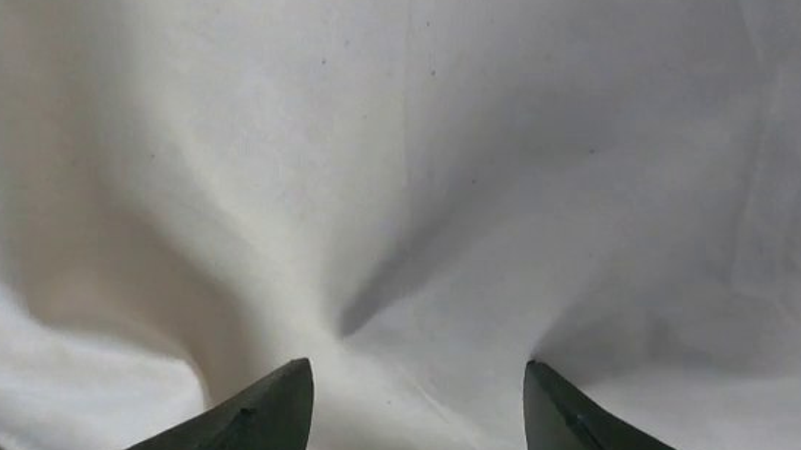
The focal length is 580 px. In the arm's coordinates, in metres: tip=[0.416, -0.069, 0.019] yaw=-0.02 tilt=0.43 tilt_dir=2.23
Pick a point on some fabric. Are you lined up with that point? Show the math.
Fabric: at (420, 174)
Where the gripper would land: (423, 363)
Error right in the picture ≈ 0.000 m
Error up in the picture ≈ 0.052 m
Picture right, in the arm's axes = (cos(yaw), sin(yaw)) = (cos(-0.02), sin(-0.02)) = (1.000, -0.020)
Picture up, in the arm's axes = (-sin(yaw), cos(yaw)) = (0.020, 1.000)
Move = error right * picture right + error up * picture up = 0.000 * (1.000, -0.020) + 0.052 * (0.020, 1.000) = (0.001, 0.052) m
New position = tip + move = (0.416, -0.069) + (0.001, 0.052) = (0.417, -0.017) m
Distance to move = sqrt(0.001^2 + 0.052^2) = 0.052 m
Lined up (within 0.02 m)? 0.052 >= 0.02, so no
